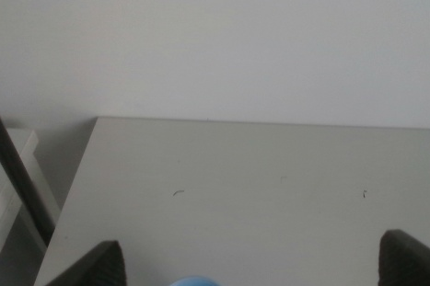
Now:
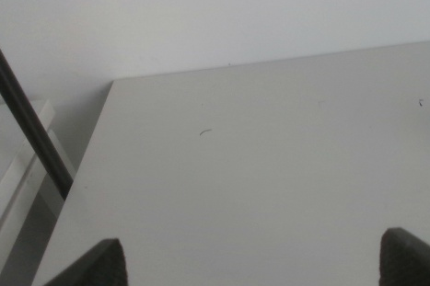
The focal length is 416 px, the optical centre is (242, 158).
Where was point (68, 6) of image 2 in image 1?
[64, 53]
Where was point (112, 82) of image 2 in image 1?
[96, 118]
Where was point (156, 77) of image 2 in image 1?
[138, 121]
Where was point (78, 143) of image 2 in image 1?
[55, 162]
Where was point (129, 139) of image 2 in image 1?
[109, 189]
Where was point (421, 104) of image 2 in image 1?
[365, 195]
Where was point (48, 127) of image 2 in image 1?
[31, 158]
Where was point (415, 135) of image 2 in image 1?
[355, 227]
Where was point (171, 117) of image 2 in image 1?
[149, 170]
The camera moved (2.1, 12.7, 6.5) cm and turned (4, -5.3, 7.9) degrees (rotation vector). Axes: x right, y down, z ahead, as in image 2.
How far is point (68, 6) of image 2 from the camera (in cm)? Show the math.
Same point in image 1: (64, 53)
Lens distortion: small
With the camera's turn undone = (64, 53) rotated by (-4, 5.3, -7.9) degrees = (100, 108)
Parallax in y = 108 − 6 = 102 px
Pixels from centre = 108 − 158 = -50 px
Depth = (focal length × move down − pixels from centre × move ahead) / parallax = (416 × 12.7 − (-50) × 6.5) / 102 = (5283.2 − (-325)) / 102 = 5608.2 / 102 = 55.0 cm
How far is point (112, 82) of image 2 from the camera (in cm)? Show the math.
Same point in image 1: (96, 118)
Lens distortion: small
With the camera's turn undone = (96, 118) rotated by (-4, 5.3, -7.9) degrees = (136, 165)
Parallax in y = 165 − 82 = 83 px
Pixels from centre = 165 − 158 = 7 px
Depth = (focal length × move down − pixels from centre × move ahead) / parallax = (416 × 12.7 − 7 × 6.5) / 83 = (5283.2 − 45.5) / 83 = 5237.7 / 83 = 63.1 cm
